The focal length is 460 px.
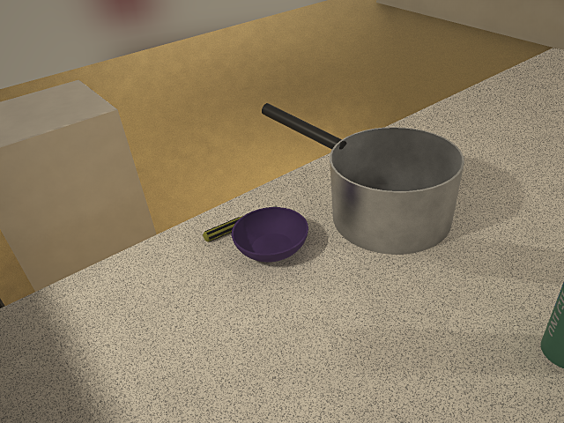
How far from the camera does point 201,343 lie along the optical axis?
1.953ft

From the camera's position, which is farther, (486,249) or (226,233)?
(226,233)

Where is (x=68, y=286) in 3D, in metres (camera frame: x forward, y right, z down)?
(0.703, -0.325, 0.114)

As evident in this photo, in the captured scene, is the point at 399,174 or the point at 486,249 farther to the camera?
the point at 399,174

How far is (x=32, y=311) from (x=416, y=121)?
33.30 inches

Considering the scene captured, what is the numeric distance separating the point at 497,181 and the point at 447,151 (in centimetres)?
15.9

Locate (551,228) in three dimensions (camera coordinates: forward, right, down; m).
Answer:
(0.717, 0.417, 0.027)

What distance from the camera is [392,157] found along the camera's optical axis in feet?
2.683

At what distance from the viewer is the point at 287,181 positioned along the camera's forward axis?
2.931 ft

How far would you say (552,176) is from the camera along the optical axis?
83.1 cm

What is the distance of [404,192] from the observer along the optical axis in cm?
63.0

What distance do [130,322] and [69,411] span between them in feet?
0.443

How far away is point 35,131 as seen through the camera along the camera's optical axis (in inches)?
66.36

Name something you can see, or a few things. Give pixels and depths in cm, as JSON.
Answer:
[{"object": "pot", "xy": [391, 171], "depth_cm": 83.4}, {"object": "bowl", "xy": [270, 233], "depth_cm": 75.9}]

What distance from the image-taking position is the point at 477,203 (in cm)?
78.6

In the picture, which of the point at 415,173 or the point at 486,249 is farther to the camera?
the point at 415,173

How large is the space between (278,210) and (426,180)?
267 mm

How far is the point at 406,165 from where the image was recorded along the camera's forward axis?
817 millimetres
